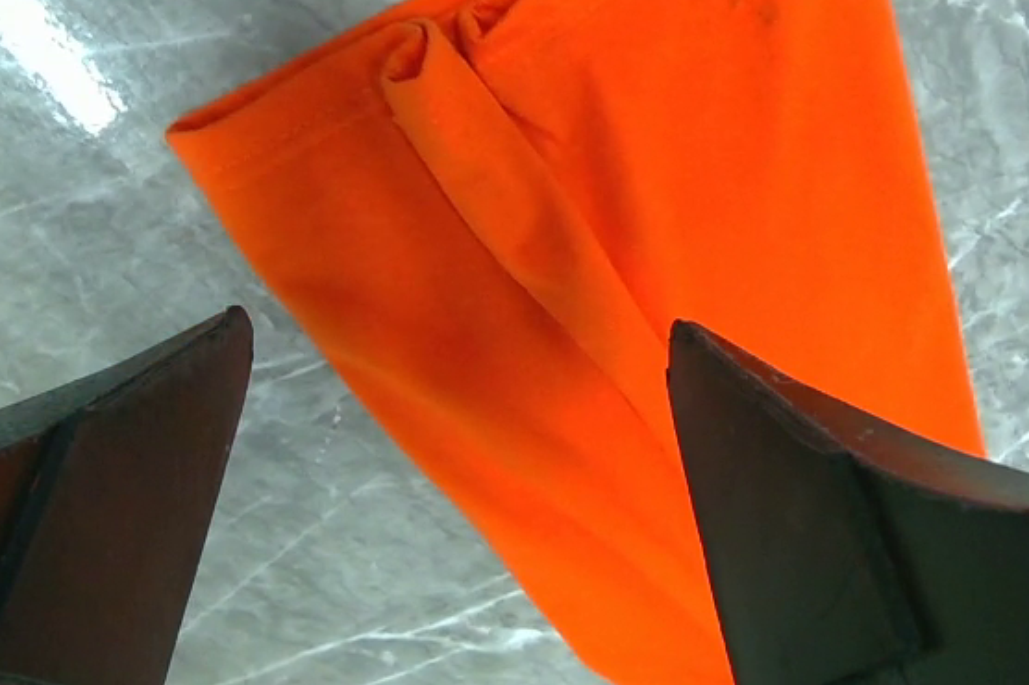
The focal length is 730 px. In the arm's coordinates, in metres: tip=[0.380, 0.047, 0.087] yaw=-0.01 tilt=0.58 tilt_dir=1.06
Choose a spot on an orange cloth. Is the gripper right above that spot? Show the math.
Orange cloth: at (639, 123)
Where the gripper would land: (396, 219)
Gap right in the picture ≈ 0.074 m
Gap up in the picture ≈ 0.026 m
Picture right, in the arm's axes = (cos(yaw), sin(yaw)) = (cos(-0.01), sin(-0.01)) = (1.000, -0.010)
Picture up, in the arm's axes = (-sin(yaw), cos(yaw)) = (0.010, 1.000)
Move = gap right × picture right + gap up × picture up = 0.074 × (1.000, -0.010) + 0.026 × (0.010, 1.000) = (0.074, 0.025) m
Goal = tip + move = (0.380, 0.047) + (0.074, 0.025) = (0.454, 0.072) m
Distance to move = √(0.074² + 0.025²) = 0.078 m
Lined up (within 0.02 m)? 0.078 ≥ 0.02, so no
